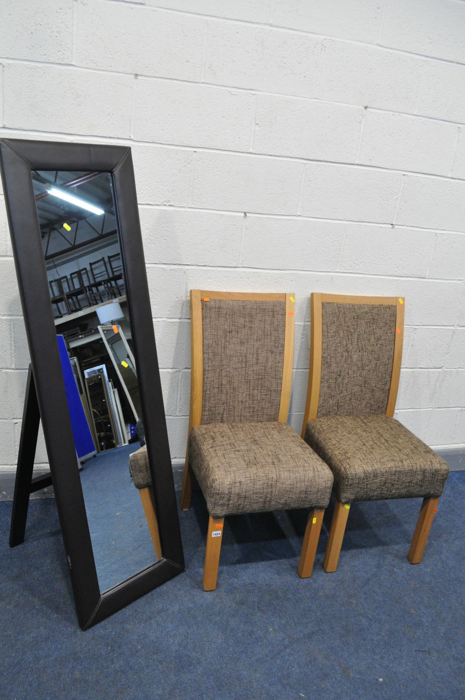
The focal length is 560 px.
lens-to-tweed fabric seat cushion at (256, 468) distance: 5.7 ft.
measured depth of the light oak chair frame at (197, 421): 6.6 ft.
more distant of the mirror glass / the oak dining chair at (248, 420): The oak dining chair.
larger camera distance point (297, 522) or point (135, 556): Point (297, 522).
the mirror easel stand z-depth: 6.2 ft.
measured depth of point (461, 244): 7.5 ft.
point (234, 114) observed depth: 6.4 ft.
